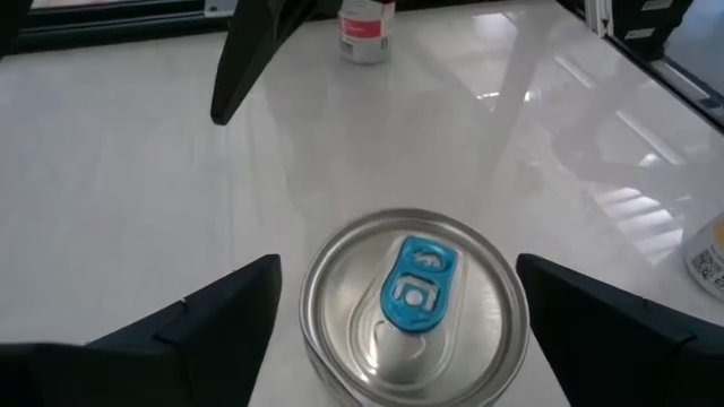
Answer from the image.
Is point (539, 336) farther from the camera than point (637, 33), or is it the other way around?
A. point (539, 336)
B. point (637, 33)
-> B
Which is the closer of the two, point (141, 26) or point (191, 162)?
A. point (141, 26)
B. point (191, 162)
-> B
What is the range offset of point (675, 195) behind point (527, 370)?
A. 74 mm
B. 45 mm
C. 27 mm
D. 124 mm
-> A
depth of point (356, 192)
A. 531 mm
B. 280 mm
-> B
